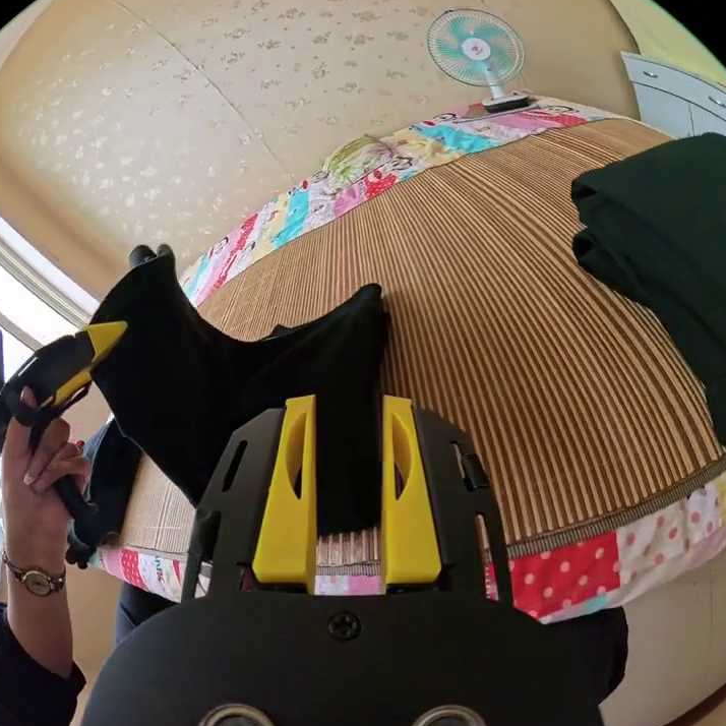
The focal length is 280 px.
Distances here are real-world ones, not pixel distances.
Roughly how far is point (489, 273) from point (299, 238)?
688 mm

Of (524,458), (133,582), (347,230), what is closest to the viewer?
(524,458)

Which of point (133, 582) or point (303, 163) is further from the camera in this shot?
point (303, 163)

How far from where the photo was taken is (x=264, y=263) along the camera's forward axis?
911mm

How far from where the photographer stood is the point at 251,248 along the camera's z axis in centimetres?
113.9

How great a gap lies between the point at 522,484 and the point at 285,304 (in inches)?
23.30

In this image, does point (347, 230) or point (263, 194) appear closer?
point (347, 230)

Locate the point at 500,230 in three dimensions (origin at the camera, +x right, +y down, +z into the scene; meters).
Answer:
(0.237, -0.234, 0.440)

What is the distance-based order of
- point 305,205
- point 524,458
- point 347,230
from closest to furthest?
point 524,458
point 347,230
point 305,205

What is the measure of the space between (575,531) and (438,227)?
0.539m

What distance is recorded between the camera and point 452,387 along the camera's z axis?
31.4cm

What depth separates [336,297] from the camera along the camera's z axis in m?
0.554

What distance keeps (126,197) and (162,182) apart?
11.98 inches

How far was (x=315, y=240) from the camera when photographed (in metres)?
0.799

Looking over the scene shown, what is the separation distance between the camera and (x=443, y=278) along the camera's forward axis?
43.2 centimetres

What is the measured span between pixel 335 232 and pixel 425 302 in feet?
1.563

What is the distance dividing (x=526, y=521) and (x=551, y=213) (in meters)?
0.491

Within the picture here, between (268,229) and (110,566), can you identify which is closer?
(110,566)

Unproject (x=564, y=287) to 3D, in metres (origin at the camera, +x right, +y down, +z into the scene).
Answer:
(0.264, -0.108, 0.319)

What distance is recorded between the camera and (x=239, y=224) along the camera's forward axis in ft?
5.283

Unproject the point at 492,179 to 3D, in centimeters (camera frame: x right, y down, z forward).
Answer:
(30.0, -43.4, 56.1)

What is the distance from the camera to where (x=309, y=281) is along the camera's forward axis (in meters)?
0.654

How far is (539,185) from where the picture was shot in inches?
18.53
